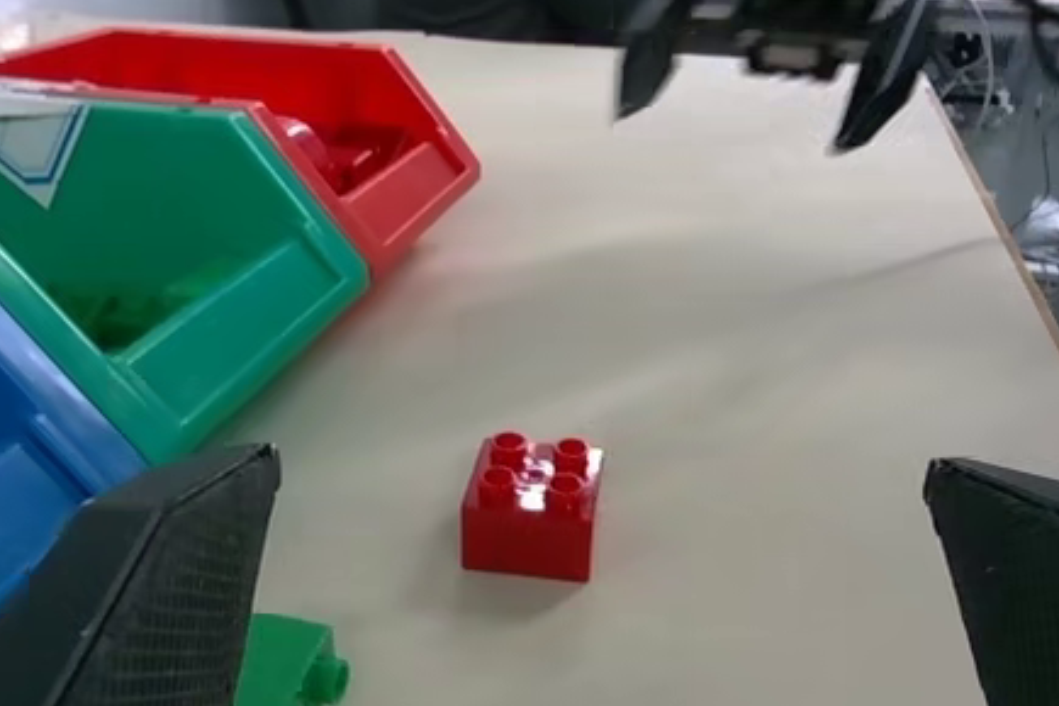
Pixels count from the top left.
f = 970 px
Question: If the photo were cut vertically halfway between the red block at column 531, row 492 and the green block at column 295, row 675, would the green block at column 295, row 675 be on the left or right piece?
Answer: left

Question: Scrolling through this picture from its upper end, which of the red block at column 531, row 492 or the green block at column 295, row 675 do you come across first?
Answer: the red block

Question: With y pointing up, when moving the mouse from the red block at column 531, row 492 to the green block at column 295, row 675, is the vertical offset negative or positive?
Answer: negative

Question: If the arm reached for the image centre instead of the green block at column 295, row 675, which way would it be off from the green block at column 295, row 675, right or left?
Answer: right

